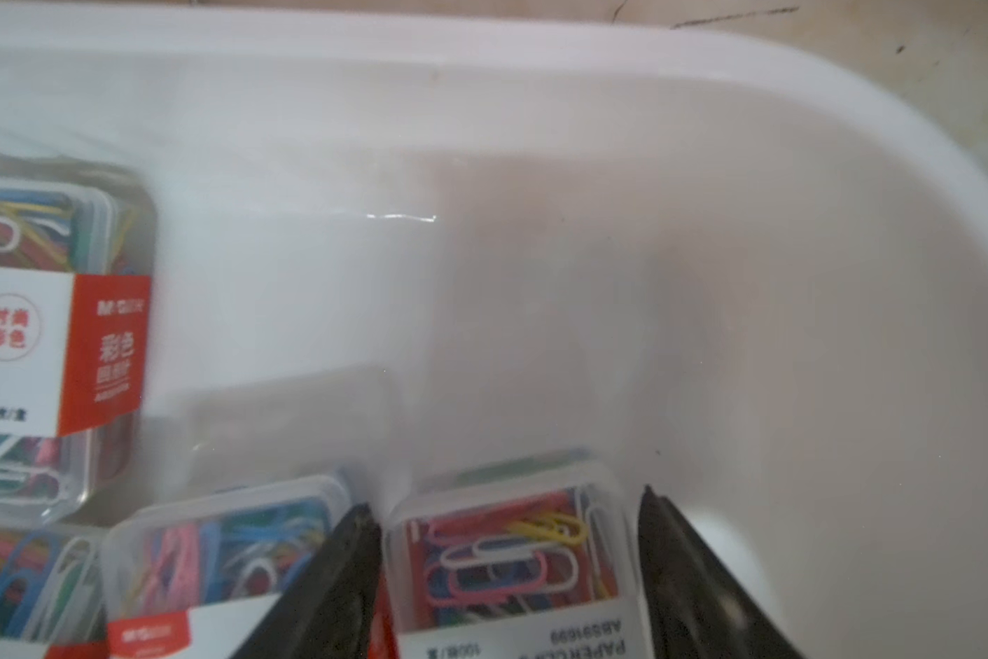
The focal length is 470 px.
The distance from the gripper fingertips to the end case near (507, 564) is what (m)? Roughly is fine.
The straight-line distance between the gripper tips and the end case near (507, 564) is 0.01 meters.
